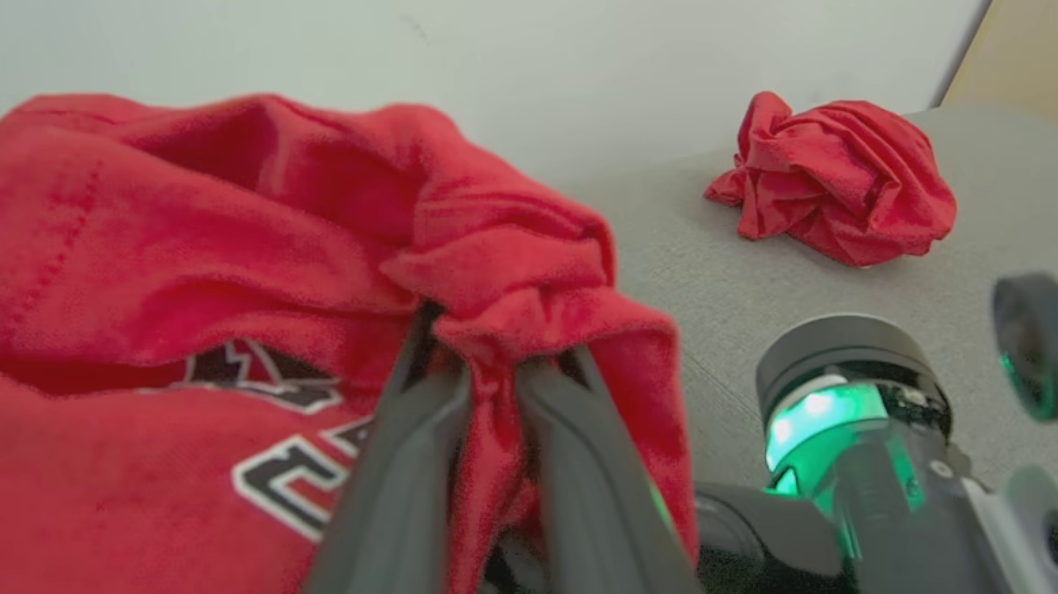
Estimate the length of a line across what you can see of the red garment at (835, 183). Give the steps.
Real size ≈ 12.7 cm
Edge pixels: (819, 249), (857, 102)
Apparent size = √((857 - 819)² + (249 - 102)²) = 152 px
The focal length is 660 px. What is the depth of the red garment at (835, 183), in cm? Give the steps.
Depth = focal length × real size / apparent size = 660 × 12.7 / 152 = 55.1 cm
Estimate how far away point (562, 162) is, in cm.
98.5
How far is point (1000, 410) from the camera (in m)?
0.443
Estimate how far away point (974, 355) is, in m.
0.481
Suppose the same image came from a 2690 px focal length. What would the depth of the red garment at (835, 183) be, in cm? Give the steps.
Depth = focal length × real size / apparent size = 2690 × 12.7 / 152 = 224.8 cm
